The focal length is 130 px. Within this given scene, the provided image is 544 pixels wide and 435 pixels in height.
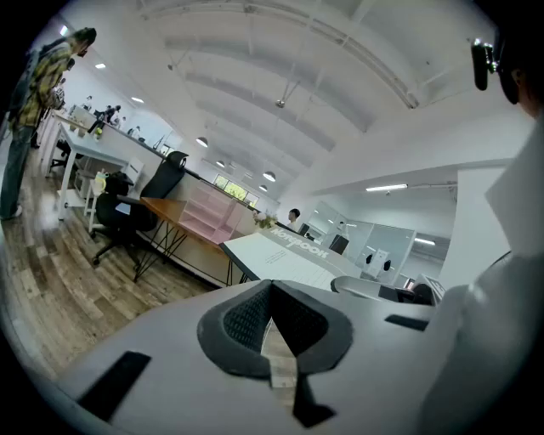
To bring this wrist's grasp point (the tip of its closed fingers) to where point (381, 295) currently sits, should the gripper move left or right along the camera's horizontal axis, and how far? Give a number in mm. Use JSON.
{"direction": "right", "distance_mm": 110}

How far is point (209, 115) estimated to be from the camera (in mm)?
3745

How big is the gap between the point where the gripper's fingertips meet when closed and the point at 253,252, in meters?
0.091

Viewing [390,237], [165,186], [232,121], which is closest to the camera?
[165,186]

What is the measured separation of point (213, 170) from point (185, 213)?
576.4 centimetres

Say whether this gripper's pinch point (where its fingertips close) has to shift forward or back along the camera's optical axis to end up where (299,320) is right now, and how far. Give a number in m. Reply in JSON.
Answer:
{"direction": "back", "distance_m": 0.042}

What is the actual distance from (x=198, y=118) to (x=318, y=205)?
5.588 metres

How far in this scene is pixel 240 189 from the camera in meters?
6.051

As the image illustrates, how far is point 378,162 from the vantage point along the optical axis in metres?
1.458

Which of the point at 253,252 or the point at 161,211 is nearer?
the point at 253,252

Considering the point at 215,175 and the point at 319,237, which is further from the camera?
the point at 215,175

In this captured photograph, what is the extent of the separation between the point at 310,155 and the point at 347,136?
1526mm

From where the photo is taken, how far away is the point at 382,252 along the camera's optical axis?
8.277ft

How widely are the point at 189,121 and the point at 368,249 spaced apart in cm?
728.0

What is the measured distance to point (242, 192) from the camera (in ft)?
19.920

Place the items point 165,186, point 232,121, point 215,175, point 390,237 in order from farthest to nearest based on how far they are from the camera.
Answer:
1. point 215,175
2. point 232,121
3. point 390,237
4. point 165,186

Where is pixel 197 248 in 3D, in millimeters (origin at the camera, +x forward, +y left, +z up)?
(1235, 802, -335)

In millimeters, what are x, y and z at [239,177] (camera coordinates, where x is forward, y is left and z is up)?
(5872, 1603, 1875)

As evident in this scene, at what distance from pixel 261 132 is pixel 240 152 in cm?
155.7

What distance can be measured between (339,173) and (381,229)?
78.44 inches

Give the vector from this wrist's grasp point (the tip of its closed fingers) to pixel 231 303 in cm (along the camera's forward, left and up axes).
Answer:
(-4.4, 3.3, 0.2)

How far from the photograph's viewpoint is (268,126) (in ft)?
11.511

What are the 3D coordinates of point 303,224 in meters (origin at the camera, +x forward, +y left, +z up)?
(2.970, -0.731, -0.179)

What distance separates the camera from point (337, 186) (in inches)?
92.31

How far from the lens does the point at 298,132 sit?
331.6 centimetres

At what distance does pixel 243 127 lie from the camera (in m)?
3.740

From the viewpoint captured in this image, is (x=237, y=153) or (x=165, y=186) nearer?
(x=165, y=186)
